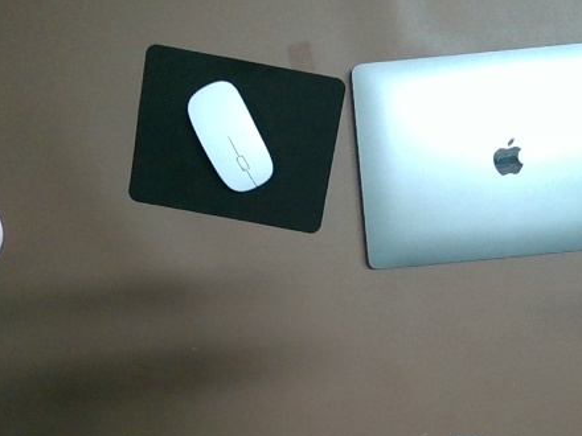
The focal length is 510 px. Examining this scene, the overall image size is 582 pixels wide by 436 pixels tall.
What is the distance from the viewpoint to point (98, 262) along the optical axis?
576 millimetres

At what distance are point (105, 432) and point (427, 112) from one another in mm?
508

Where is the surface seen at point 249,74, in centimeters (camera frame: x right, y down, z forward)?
(-4.1, -14.5, 54.1)

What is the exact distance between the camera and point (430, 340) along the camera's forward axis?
548 millimetres

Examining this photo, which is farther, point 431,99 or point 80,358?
point 80,358

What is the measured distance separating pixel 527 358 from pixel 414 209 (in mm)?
212

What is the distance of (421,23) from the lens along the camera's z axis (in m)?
0.521

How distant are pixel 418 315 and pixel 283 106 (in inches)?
10.43

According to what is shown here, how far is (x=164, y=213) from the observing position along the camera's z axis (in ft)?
1.849

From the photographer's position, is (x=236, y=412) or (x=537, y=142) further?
(x=236, y=412)

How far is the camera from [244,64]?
540mm

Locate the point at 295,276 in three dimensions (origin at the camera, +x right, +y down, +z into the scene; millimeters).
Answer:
(6, 64, 556)

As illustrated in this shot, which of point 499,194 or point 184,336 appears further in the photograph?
point 184,336

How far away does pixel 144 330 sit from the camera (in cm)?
57.8

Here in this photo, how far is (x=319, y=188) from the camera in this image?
544 millimetres

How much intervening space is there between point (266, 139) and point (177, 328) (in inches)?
9.03

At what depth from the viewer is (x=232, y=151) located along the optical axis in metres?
0.527

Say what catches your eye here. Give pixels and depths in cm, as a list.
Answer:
- laptop (505,153): 51.7 cm
